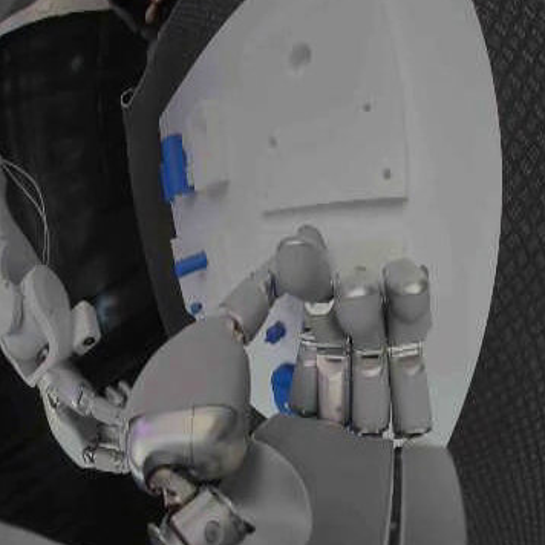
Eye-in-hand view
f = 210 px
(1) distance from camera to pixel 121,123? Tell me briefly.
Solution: Roughly 476 mm.
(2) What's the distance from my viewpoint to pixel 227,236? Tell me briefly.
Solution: Roughly 219 mm.
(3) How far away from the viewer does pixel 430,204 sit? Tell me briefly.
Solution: Approximately 88 mm.
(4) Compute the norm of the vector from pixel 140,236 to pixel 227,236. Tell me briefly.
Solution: Estimated: 517 mm.
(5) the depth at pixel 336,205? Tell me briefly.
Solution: Roughly 128 mm.
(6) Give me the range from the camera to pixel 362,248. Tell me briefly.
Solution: Looks like 121 mm.
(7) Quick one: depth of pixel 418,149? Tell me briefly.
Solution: 86 mm.
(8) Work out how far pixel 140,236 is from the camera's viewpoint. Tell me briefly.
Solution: Around 579 mm.
